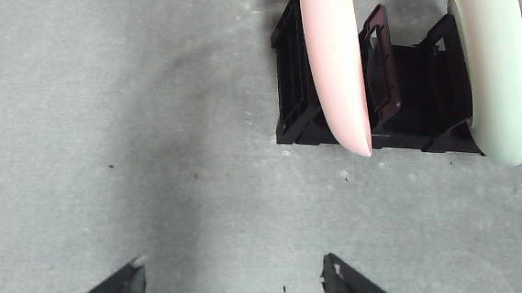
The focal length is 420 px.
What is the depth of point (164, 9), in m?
0.416
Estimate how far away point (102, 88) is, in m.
0.376
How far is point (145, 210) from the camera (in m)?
0.350
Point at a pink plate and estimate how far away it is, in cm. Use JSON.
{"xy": [331, 45], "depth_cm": 27.4}
